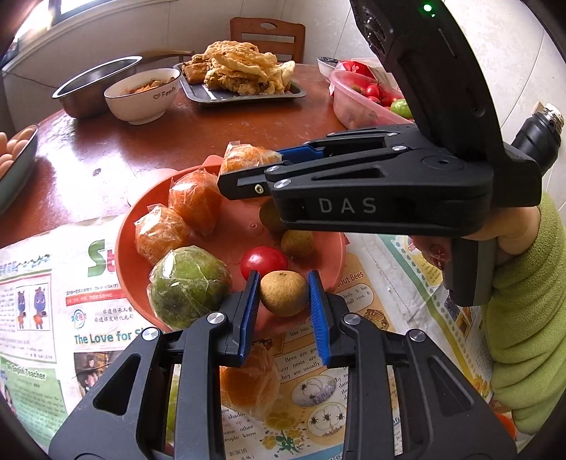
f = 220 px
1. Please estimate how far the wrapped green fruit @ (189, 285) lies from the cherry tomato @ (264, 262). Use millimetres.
Approximately 51 mm
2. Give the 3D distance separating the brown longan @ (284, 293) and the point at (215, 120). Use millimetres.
Approximately 252 mm
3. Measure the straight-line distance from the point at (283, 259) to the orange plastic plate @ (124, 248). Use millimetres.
Approximately 105 mm
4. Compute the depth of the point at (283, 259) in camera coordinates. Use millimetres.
Approximately 135 mm
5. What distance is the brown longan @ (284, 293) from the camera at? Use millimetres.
Approximately 104 mm
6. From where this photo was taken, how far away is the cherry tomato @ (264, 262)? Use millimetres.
Approximately 129 mm
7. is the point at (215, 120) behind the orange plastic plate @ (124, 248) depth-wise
Yes
